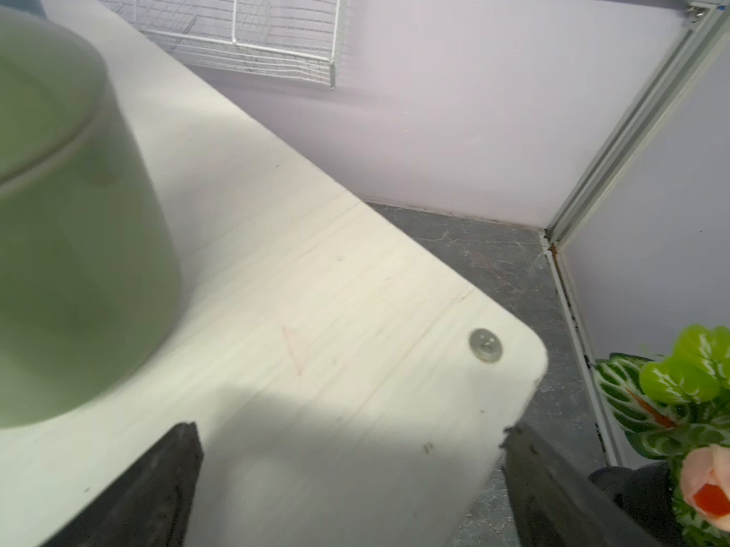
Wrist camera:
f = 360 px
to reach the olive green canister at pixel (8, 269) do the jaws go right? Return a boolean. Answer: False
